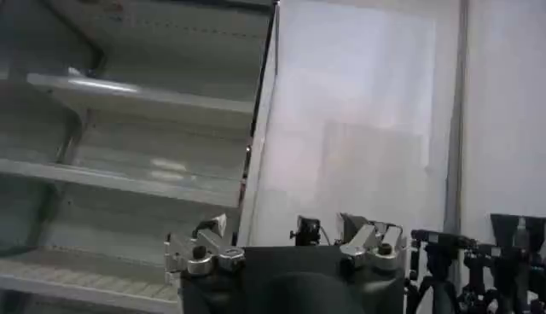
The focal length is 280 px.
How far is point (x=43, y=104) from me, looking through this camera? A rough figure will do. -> 118 cm
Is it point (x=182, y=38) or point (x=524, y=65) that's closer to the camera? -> Point (x=182, y=38)
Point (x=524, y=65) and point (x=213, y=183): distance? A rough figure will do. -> 196 cm
